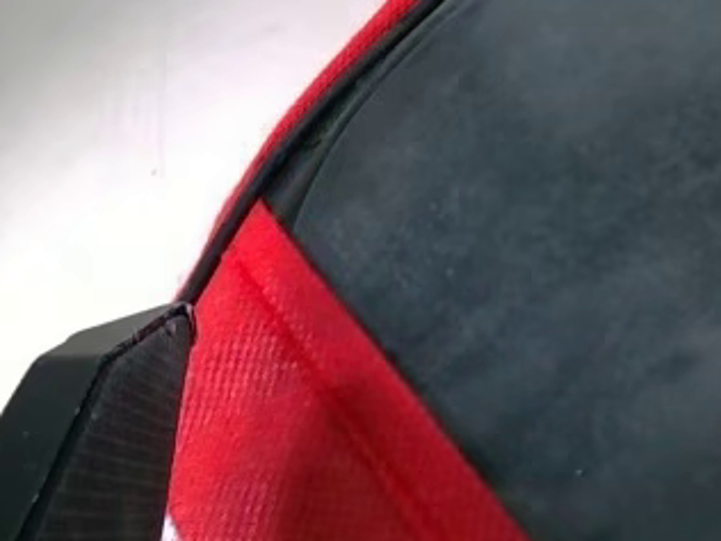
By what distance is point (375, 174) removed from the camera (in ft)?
0.471

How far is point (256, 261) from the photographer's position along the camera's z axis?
13.9 cm

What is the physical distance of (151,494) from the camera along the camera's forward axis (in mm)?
88

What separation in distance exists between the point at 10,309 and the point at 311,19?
8.6cm

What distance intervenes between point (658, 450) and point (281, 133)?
84mm

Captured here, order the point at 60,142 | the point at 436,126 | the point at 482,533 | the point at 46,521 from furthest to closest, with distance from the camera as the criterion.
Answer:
the point at 60,142 > the point at 436,126 > the point at 482,533 > the point at 46,521

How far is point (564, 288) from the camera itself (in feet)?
0.400

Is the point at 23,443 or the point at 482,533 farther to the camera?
the point at 482,533

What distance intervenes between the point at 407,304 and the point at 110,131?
0.331 ft

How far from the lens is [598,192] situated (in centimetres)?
12.7

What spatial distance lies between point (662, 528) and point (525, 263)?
0.040m

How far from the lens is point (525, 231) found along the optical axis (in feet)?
0.421

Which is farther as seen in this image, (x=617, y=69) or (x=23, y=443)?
(x=617, y=69)

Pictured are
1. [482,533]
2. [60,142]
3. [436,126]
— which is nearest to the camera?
[482,533]

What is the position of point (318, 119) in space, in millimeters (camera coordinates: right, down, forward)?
(-7, -26, 155)

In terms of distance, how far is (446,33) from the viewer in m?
0.153

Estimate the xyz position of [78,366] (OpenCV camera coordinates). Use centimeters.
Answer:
(-2.4, 0.8, 7.9)

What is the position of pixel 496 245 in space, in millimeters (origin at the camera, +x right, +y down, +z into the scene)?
(19, -4, 129)

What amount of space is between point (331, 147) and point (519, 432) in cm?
6.0

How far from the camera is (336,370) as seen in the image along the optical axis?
12.4 cm

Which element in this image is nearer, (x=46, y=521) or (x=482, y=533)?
(x=46, y=521)

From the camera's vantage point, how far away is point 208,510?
0.382 ft
